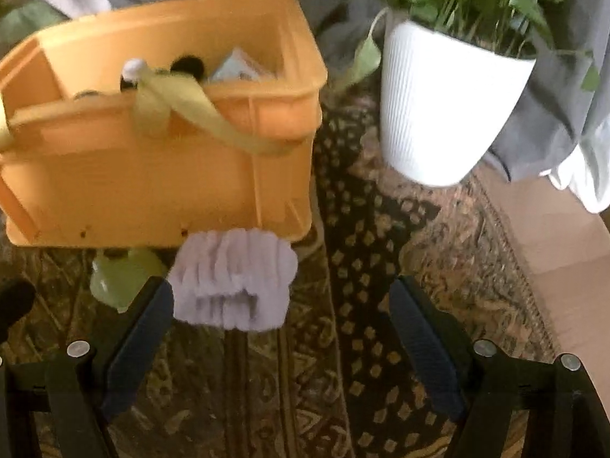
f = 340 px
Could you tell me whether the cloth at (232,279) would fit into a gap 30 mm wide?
No
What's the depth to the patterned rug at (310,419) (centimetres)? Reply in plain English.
From the viewpoint of this photo, the patterned rug at (310,419) is 17.5 cm away.
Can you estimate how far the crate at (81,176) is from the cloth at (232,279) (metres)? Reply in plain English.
The estimated distance from the crate at (81,176) to the cloth at (232,279) is 0.128 m.
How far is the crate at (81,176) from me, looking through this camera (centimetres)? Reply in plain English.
The crate at (81,176) sits 20.4 cm from the camera.
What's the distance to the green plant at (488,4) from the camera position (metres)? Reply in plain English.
Seen from the camera, the green plant at (488,4) lies at a depth of 0.183 m.
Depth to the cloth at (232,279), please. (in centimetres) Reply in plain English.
The camera is separated from the cloth at (232,279) by 18.7 cm.
